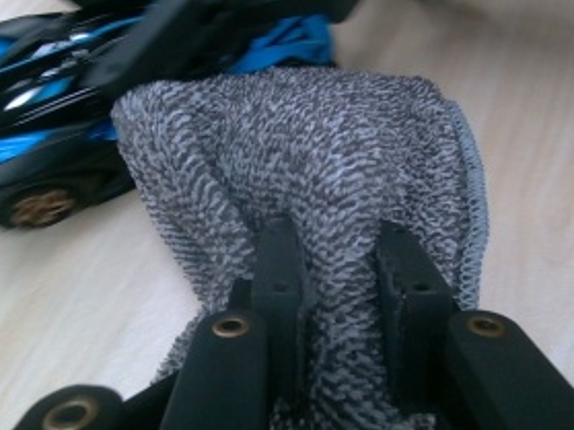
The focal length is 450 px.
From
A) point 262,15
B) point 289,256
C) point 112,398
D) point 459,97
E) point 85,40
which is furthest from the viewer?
point 459,97

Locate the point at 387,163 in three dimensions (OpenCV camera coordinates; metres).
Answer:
(0.022, -0.011, 0.096)

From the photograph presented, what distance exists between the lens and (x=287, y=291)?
7.1cm

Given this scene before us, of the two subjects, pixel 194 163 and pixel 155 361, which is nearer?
pixel 194 163

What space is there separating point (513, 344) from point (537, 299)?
0.326ft

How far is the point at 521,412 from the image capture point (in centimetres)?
5.0

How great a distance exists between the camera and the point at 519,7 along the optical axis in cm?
20.5

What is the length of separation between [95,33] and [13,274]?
8.0 centimetres

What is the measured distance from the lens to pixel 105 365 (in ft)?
0.43

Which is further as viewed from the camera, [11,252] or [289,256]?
[11,252]

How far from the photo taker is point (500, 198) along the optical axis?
0.16 m

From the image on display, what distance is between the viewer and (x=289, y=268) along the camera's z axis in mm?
77

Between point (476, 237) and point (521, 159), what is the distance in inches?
3.45

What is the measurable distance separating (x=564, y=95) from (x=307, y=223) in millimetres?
154

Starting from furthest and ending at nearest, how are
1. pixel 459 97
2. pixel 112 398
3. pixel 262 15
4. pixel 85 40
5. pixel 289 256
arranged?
pixel 459 97 → pixel 85 40 → pixel 262 15 → pixel 289 256 → pixel 112 398

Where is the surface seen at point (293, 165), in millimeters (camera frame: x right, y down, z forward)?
(1, -11, 97)

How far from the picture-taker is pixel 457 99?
0.18m

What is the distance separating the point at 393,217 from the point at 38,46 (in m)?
0.12

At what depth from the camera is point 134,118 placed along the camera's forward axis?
10.1 centimetres

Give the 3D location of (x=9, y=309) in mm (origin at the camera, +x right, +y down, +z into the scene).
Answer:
(-86, 29, 137)

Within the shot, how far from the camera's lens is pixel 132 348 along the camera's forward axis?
0.442ft

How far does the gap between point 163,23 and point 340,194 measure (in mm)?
64

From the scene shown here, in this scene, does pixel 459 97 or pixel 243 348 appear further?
pixel 459 97
